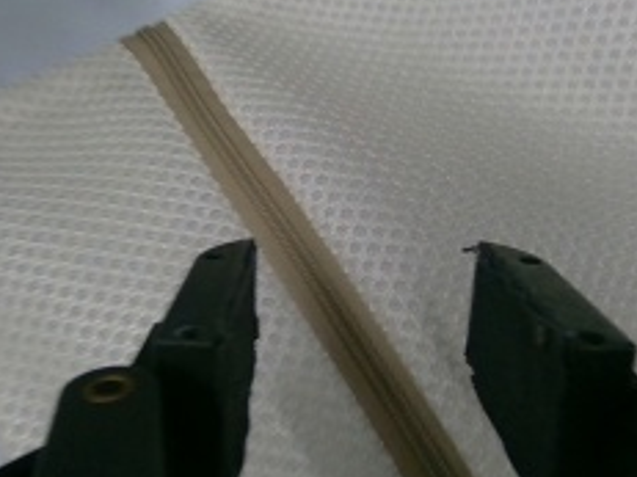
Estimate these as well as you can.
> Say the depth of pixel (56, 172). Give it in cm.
15.8
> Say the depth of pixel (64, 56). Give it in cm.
17.7
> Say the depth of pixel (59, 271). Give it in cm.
14.5
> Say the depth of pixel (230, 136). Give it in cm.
15.5
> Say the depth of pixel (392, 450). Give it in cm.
12.9
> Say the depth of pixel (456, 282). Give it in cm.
14.0
